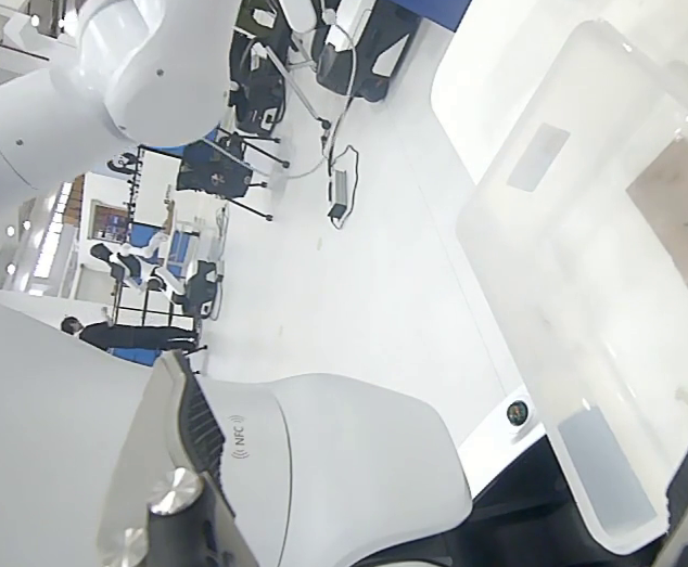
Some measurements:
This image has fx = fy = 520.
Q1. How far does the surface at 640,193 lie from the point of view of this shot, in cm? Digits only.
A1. 38.0

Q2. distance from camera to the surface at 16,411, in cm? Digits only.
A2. 34.4

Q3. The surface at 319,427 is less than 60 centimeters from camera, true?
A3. yes

